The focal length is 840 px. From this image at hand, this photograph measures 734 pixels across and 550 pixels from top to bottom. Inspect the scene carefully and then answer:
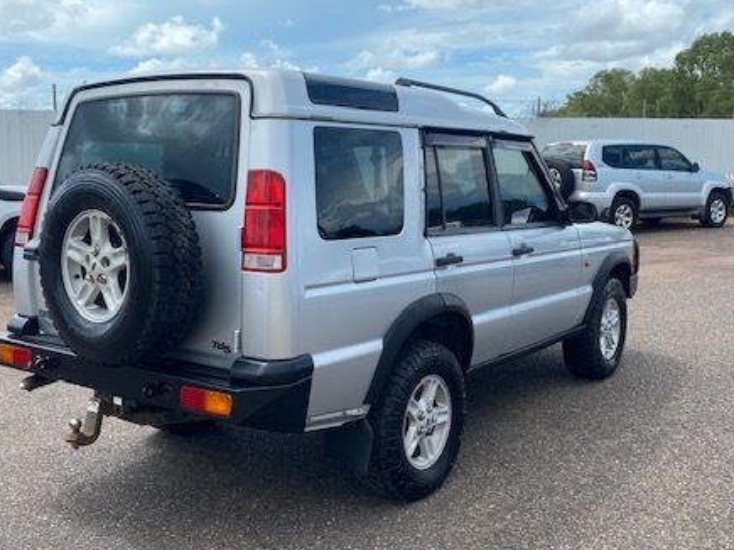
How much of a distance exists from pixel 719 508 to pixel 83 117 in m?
3.53

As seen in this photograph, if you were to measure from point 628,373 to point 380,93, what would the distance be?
3451mm

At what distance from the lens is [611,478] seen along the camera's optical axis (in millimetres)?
4315

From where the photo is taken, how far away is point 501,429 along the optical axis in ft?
16.6

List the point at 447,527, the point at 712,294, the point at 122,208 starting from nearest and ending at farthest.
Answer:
the point at 122,208
the point at 447,527
the point at 712,294

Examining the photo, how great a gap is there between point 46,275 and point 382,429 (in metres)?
1.59

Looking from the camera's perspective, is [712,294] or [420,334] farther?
[712,294]

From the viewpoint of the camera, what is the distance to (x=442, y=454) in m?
4.12

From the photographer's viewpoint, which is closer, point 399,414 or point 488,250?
point 399,414

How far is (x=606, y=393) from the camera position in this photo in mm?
5817

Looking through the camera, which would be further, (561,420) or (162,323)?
(561,420)

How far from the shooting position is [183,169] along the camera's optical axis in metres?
3.54

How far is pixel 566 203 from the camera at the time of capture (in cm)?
554

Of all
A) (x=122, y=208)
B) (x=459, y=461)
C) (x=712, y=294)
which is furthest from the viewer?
(x=712, y=294)

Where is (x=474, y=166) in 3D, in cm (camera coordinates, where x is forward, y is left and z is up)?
(460, -59, 60)

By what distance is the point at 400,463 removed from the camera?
379cm

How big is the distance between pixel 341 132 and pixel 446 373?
4.20 ft

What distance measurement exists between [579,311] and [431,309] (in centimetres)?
208

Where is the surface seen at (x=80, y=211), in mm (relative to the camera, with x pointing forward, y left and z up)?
(3346, 1165, 257)

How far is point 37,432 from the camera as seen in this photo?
476 cm

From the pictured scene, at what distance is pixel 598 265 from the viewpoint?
5.86 m

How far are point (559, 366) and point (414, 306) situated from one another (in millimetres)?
2993

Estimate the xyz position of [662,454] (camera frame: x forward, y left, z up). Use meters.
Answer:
(4.66, -1.60, -0.97)
